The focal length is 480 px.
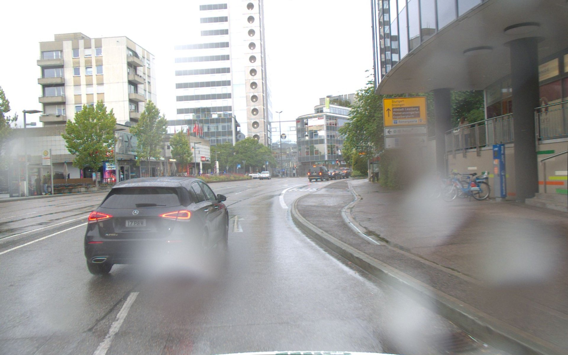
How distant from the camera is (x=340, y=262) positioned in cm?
799

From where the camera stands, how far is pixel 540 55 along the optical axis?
1756 cm

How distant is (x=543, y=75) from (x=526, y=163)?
16.1 feet

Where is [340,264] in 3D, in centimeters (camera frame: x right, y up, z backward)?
(86, -142, -790)

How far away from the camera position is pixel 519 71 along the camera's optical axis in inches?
599

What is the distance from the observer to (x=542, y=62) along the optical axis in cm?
1830

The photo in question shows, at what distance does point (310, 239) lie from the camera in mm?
10403

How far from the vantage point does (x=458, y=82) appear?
2237 centimetres

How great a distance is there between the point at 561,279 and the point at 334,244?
432cm

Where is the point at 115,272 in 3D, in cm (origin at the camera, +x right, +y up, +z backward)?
(-229, -123, -634)

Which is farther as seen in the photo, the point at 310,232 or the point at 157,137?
the point at 157,137

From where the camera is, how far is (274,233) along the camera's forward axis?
38.7ft

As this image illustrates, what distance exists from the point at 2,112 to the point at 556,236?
38.8 meters

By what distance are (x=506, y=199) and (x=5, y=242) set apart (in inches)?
590

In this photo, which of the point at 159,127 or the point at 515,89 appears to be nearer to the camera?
the point at 515,89

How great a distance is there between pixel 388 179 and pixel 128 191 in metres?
30.6

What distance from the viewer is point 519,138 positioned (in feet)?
50.2

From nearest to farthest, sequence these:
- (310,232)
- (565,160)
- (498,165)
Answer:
1. (310,232)
2. (565,160)
3. (498,165)

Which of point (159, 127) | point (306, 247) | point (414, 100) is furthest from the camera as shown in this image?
point (159, 127)

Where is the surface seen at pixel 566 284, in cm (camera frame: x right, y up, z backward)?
(332, -125, -569)

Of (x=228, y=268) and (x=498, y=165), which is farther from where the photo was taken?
(x=498, y=165)

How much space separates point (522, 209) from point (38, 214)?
11.9 m

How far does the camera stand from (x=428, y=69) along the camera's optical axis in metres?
19.2
